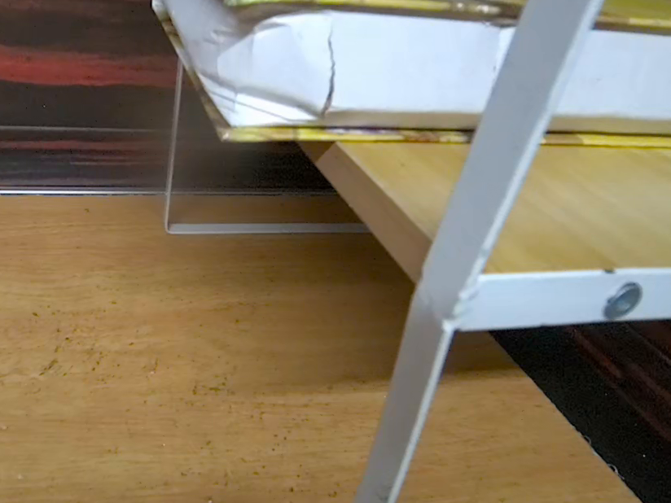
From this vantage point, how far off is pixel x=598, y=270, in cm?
13.4 centimetres
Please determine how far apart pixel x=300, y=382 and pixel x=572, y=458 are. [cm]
14.0 centimetres
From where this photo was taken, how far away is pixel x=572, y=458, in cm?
32.6 centimetres
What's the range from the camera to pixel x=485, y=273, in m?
0.124 metres
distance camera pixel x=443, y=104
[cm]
16.7 centimetres
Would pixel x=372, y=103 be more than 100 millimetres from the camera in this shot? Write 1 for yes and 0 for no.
1
